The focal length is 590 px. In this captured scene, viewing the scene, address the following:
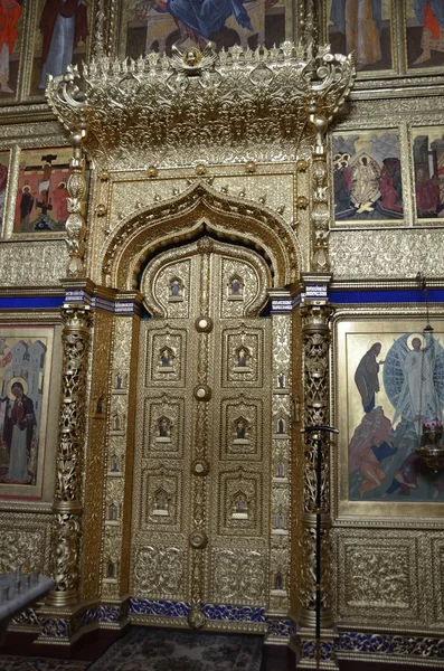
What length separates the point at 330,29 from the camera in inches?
325

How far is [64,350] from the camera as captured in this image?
7.66 m

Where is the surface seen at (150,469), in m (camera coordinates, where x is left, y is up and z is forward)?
(0.98, -1.84, 8.12)

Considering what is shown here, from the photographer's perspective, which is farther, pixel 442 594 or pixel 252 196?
pixel 252 196

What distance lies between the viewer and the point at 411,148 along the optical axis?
25.4ft

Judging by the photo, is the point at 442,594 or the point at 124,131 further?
the point at 124,131

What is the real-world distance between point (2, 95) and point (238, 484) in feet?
21.9

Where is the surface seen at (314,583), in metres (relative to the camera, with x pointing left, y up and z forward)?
(-1.05, -2.80, 6.66)

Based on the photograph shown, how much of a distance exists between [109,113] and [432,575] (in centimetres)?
706

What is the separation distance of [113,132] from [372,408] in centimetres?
509

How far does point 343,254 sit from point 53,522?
5.04m

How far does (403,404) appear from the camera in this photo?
23.6 ft

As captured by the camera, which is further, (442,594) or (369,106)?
(369,106)

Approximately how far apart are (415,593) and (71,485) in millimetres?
4276

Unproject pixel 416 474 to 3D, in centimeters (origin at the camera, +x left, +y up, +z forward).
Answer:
(-231, -165, 700)

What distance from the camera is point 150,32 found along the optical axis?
28.4ft

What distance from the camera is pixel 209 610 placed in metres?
7.57

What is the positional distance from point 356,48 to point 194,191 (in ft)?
9.82

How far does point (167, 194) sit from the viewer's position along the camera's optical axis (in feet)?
26.9

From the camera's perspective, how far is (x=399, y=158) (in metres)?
7.75

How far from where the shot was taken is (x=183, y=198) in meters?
8.11
